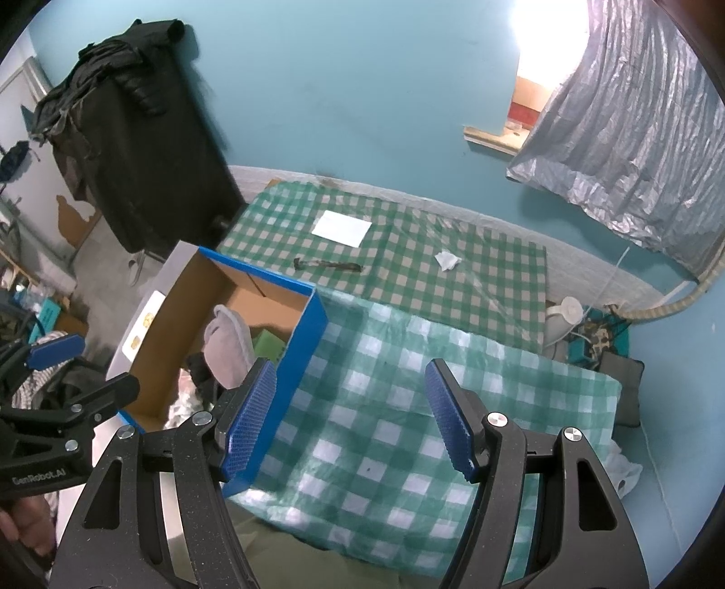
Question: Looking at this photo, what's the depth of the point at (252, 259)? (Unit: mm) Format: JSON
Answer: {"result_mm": 965}

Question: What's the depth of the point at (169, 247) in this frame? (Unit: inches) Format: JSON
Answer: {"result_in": 40.1}

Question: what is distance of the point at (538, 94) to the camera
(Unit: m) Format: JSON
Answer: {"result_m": 0.493}

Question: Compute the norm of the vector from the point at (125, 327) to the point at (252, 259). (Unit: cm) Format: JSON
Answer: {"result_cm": 113.4}

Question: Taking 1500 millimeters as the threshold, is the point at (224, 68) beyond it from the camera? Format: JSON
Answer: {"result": false}

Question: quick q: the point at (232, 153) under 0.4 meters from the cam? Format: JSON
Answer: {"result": false}

